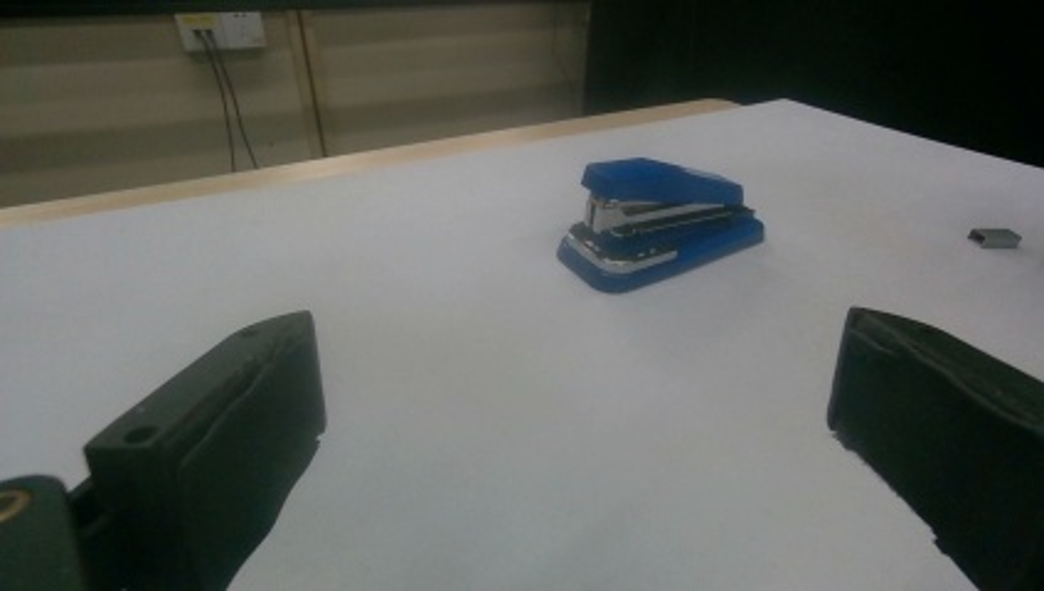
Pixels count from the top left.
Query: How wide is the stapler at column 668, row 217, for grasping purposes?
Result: 6.7 centimeters
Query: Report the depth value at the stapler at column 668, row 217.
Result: 31.2 centimeters
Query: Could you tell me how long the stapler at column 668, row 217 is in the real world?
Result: 11.6 centimeters
